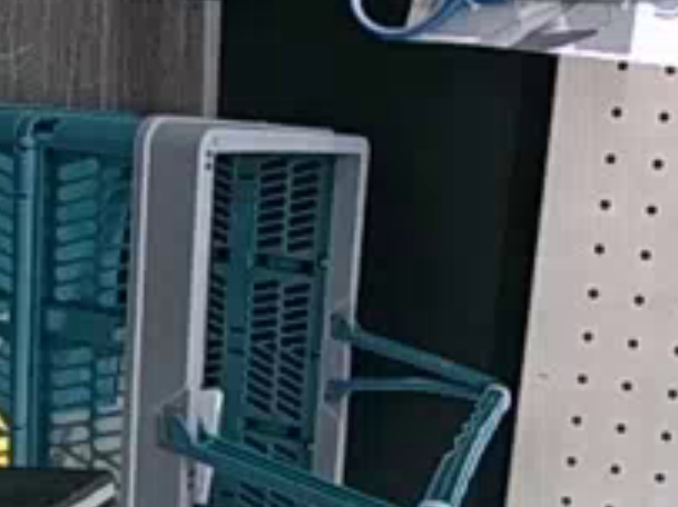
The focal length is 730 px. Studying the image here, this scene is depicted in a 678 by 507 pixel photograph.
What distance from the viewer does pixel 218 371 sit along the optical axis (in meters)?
0.526

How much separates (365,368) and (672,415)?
0.699ft

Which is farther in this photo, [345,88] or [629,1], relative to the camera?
[345,88]

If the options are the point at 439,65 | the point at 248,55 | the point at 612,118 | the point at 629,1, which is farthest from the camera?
the point at 248,55

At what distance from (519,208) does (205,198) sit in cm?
24.0

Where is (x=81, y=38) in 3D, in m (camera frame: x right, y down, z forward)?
(-0.153, -0.131, 0.462)

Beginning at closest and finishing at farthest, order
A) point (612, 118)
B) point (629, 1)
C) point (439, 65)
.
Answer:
point (629, 1), point (612, 118), point (439, 65)

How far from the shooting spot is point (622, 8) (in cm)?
35.7

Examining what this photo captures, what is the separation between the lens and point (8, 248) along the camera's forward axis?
0.364 meters

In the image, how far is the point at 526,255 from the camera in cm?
47.8

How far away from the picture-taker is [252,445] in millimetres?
526

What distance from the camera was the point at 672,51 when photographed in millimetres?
350

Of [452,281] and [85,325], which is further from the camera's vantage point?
[452,281]

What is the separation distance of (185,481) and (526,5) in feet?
0.961

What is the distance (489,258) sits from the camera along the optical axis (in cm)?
49.1

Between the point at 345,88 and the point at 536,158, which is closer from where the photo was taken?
the point at 536,158

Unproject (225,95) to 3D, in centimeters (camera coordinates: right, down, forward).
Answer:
(-8.2, -11.9, 55.7)

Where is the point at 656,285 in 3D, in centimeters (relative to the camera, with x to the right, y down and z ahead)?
(20.0, 2.0, 43.2)

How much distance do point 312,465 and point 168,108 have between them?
0.271 meters

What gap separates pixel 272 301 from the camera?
50.7cm

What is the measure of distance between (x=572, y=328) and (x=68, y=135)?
1.019ft

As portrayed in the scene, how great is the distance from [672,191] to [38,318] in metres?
0.355

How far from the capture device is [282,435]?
1.698 ft
